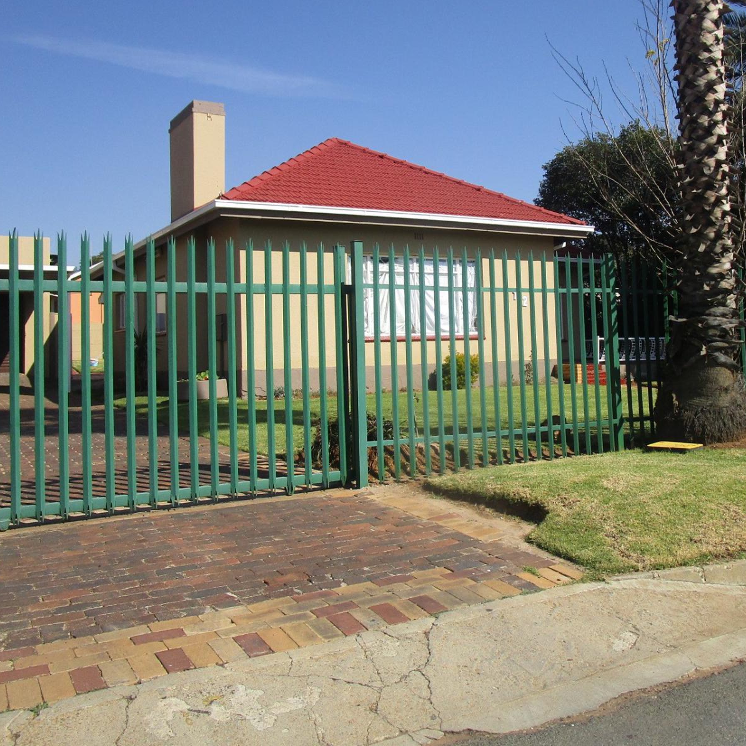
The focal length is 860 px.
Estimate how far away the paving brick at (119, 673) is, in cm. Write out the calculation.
Opposite edges: (104, 681), (139, 677)
Real span ≈ 15.2 cm
Apparent span = √((139 − 104)² + (681 − 677)²) = 35 px
Depth = focal length × real span ÷ apparent span = 860 × 15.2 ÷ 35 = 373.5 cm
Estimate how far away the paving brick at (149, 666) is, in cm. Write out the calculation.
Opposite edges: (125, 659), (167, 673)
Real span ≈ 19.9 cm
Apparent span = √((167 − 125)² + (673 − 659)²) = 44 px
Depth = focal length × real span ÷ apparent span = 860 × 19.9 ÷ 44 = 389.0 cm
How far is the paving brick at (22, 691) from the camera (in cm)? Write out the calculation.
Opposite edges: (7, 697), (41, 691)
Real span ≈ 14.2 cm
Apparent span = √((41 − 7)² + (697 − 691)²) = 35 px
Depth = focal length × real span ÷ apparent span = 860 × 14.2 ÷ 35 = 348.9 cm
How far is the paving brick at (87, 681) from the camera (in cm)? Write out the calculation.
Opposite edges: (72, 683), (102, 675)
Real span ≈ 13.4 cm
Apparent span = √((102 − 72)² + (683 − 675)²) = 31 px
Depth = focal length × real span ÷ apparent span = 860 × 13.4 ÷ 31 = 371.7 cm
